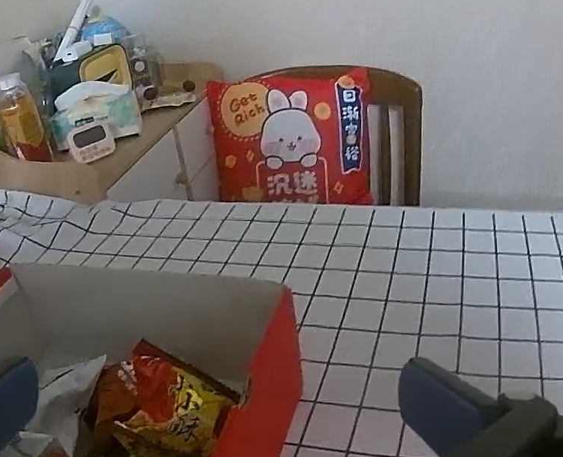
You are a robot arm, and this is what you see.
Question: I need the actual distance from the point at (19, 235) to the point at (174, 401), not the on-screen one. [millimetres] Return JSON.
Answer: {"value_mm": 472}

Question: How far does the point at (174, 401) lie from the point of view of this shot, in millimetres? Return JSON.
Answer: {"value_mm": 367}

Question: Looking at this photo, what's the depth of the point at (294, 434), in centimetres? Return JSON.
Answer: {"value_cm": 42.0}

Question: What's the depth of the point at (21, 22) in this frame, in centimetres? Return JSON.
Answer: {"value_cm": 106.2}

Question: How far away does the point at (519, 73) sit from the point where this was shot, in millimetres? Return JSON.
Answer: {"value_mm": 1149}

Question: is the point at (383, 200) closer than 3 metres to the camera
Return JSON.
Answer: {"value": true}

